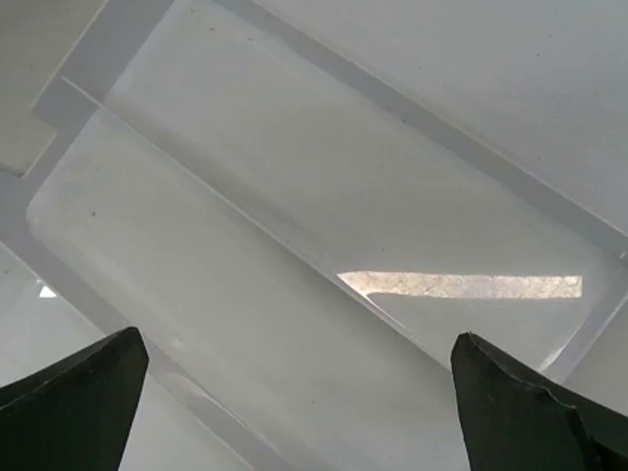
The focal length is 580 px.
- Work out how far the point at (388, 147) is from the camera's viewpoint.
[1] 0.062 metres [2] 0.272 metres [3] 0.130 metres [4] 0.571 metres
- 2
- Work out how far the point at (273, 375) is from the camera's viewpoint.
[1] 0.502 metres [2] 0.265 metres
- 2
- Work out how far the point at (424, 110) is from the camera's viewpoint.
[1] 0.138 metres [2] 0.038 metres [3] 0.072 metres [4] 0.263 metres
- 4
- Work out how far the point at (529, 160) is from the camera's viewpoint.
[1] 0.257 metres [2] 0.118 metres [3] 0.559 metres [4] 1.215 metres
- 1
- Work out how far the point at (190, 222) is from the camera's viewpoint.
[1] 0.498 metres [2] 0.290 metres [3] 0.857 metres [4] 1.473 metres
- 2
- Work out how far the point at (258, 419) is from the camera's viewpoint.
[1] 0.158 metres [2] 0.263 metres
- 2
